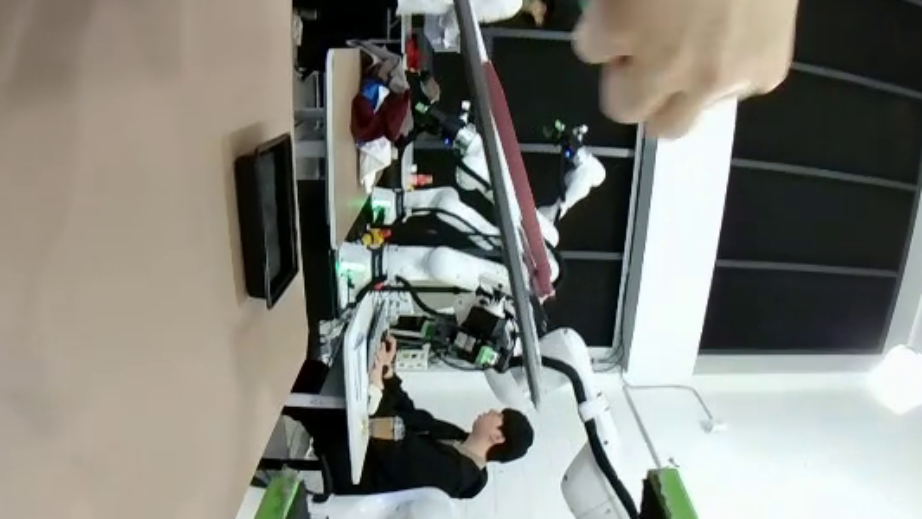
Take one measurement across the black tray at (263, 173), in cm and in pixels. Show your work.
Actual size ≈ 18.1 cm
Opposite edges: (262, 146), (274, 303)
Size in the image = √((274 - 262)² + (303 - 146)²) = 157 px
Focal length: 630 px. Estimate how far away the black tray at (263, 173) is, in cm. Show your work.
Distance from the camera = focal length × actual size / size in the image = 630 × 18.1 / 157 = 72.6 cm
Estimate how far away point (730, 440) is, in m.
4.651
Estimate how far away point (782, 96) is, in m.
4.504
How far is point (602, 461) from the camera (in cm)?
102.9
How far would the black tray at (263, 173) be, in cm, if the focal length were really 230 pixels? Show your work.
Distance from the camera = focal length × actual size / size in the image = 230 × 18.1 / 157 = 26.5 cm
